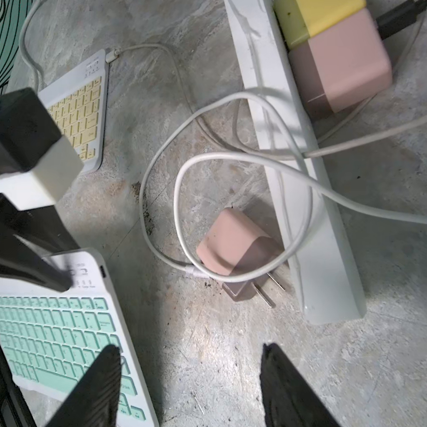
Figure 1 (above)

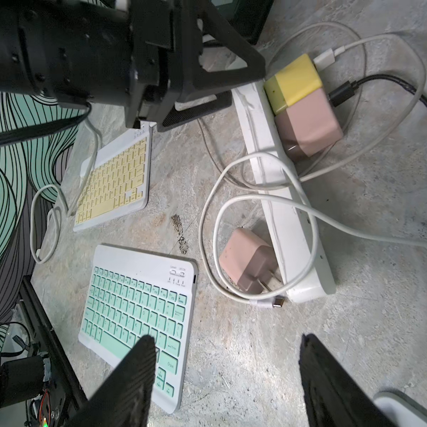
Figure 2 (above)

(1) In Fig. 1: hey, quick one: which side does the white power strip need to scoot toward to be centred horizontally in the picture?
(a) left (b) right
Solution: (a) left
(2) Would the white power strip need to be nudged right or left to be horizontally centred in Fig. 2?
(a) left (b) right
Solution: (a) left
